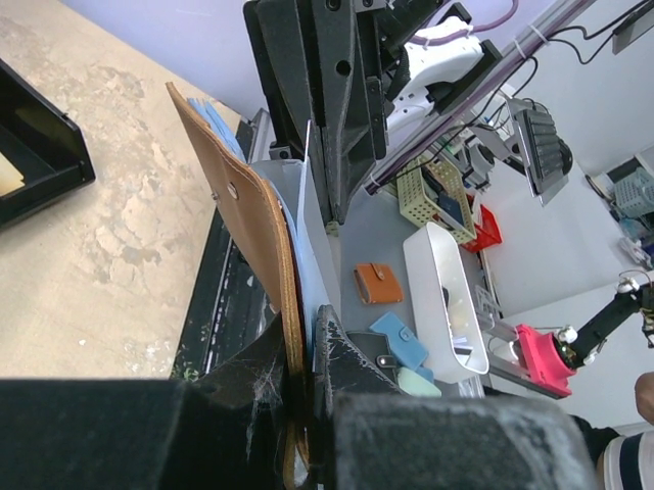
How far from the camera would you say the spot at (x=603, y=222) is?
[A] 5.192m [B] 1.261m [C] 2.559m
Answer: [C] 2.559m
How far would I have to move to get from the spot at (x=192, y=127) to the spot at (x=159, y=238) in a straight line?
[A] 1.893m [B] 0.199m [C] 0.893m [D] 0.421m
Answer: [D] 0.421m
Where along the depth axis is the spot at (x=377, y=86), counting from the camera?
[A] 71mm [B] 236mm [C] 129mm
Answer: [B] 236mm
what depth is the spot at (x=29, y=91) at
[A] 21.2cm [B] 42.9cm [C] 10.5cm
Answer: [B] 42.9cm
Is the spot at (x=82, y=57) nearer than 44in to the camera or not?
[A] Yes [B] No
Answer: [A] Yes
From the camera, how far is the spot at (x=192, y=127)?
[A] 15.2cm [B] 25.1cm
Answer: [A] 15.2cm
